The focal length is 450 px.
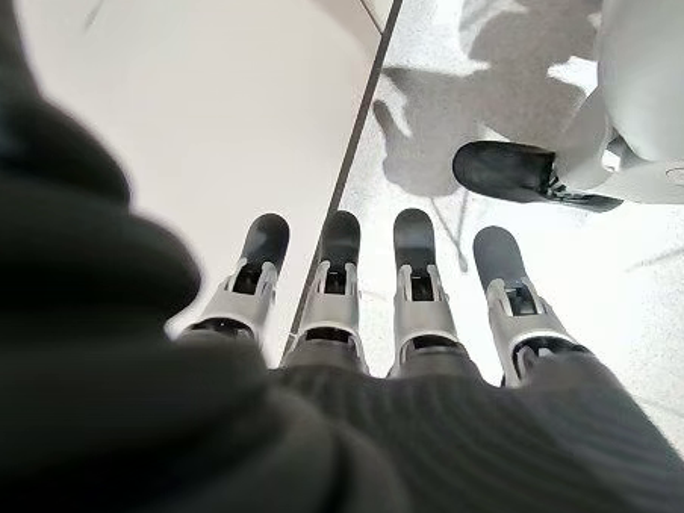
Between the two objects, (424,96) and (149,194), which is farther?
(424,96)

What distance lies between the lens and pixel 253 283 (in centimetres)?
10.7

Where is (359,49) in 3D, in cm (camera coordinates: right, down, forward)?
(1.8, -20.5, 43.3)

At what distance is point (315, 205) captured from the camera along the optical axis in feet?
1.52

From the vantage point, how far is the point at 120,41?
19.3 centimetres

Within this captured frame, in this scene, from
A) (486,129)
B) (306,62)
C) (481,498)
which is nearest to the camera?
(481,498)

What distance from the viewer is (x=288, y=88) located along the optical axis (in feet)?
1.09

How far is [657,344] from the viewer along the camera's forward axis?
1.594ft

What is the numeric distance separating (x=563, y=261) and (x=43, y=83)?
0.50 m

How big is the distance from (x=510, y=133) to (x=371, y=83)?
0.17 meters

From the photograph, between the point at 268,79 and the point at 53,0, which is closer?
the point at 53,0

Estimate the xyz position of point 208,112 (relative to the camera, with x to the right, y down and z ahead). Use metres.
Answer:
(-0.079, -0.085, 0.261)

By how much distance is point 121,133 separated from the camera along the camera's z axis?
21.1 centimetres

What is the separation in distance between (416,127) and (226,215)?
0.980ft

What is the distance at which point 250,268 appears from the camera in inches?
4.40

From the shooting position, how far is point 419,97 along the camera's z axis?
1.720ft

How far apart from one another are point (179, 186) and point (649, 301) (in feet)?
1.60

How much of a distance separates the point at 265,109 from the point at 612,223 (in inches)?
15.50

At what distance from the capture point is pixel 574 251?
0.50m

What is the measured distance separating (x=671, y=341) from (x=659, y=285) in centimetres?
6.0

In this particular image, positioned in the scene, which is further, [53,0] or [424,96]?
[424,96]

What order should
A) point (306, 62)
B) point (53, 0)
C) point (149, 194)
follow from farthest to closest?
1. point (306, 62)
2. point (149, 194)
3. point (53, 0)

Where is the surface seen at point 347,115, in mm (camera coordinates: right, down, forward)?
(6, -146, 457)
